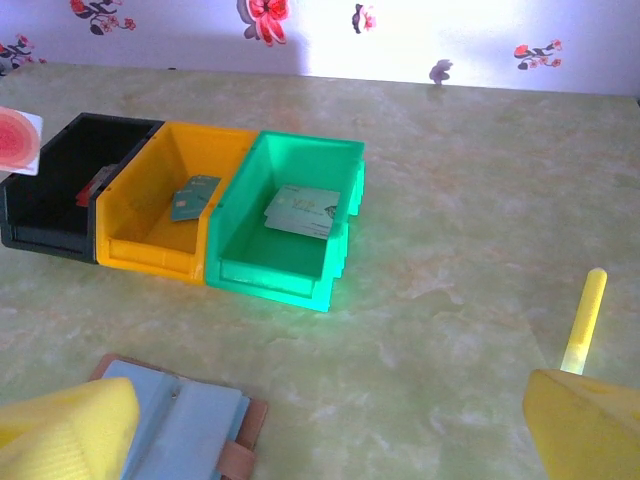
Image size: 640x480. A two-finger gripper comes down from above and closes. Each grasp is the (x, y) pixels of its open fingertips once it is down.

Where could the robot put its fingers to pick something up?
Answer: [[563, 309], [604, 327]]

